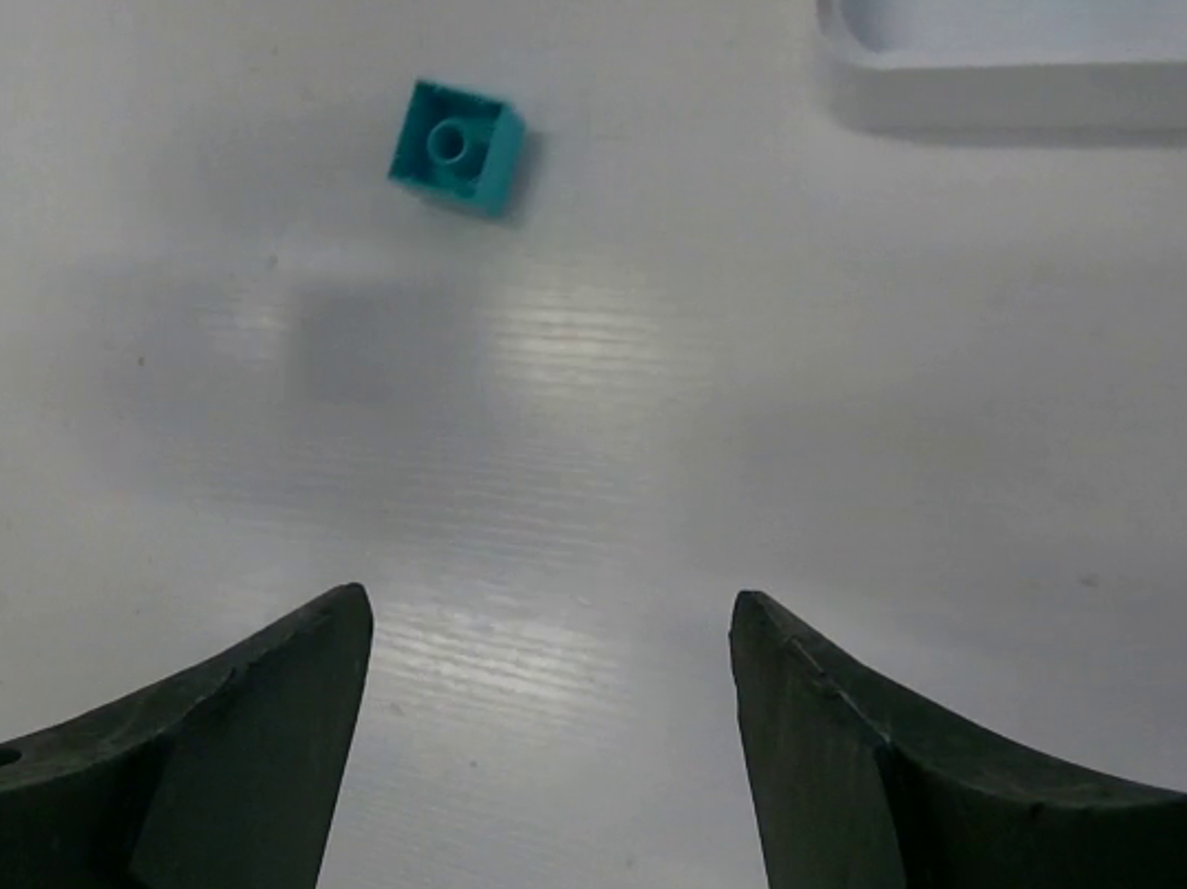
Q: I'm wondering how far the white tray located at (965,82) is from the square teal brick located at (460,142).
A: 0.145 metres.
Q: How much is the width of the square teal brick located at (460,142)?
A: 0.037 metres.
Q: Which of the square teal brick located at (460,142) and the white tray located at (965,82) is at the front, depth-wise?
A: The white tray.
